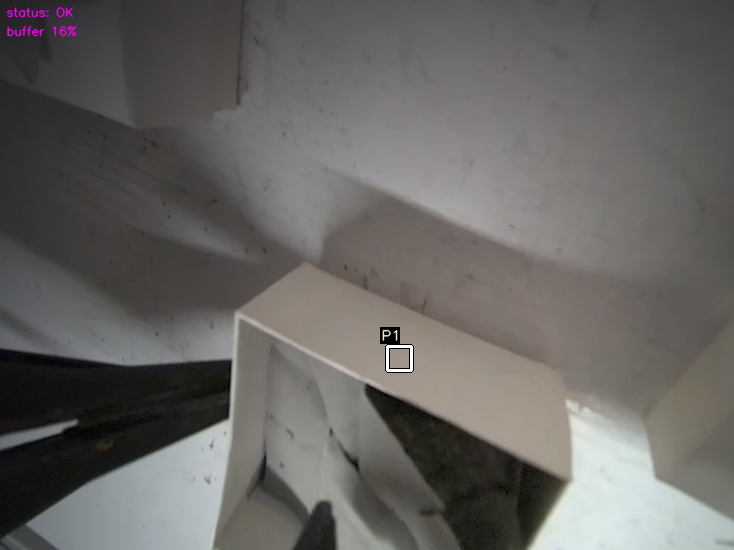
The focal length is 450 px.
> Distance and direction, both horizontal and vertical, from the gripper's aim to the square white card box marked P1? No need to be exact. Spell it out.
Right: zero centimetres and up: three centimetres.
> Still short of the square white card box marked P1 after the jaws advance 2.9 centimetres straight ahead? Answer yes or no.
No.
